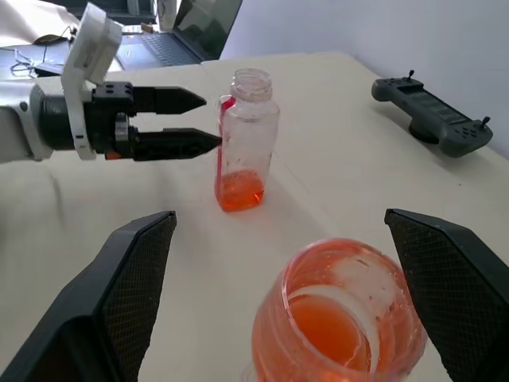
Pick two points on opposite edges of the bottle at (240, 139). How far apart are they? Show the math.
True size ≈ 5.3 cm
Edges: (222, 139), (274, 141)
Apparent size = √((274 - 222)² + (141 - 139)²) = 52 px
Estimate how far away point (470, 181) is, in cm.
47.3
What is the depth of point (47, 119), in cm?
25.6
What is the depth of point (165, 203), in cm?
36.7
